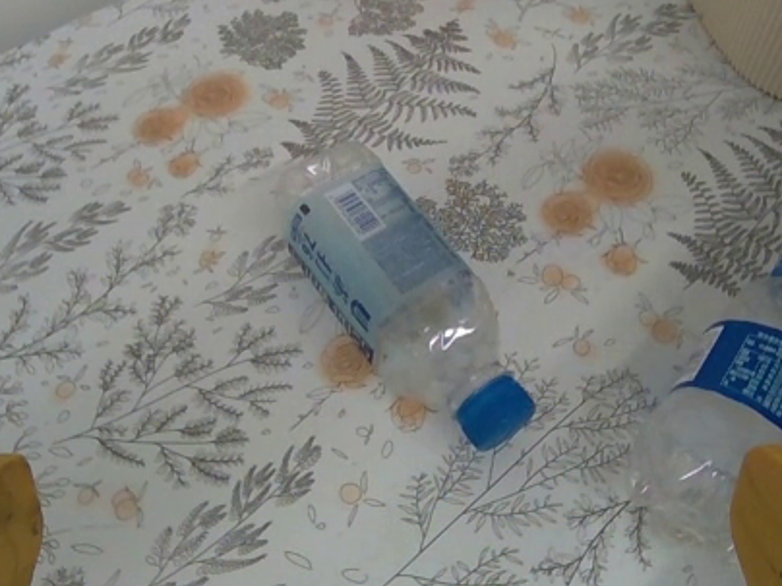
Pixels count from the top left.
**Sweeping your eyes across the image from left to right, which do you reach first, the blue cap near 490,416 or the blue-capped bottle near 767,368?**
the blue cap

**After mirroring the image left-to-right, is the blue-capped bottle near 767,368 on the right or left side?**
left

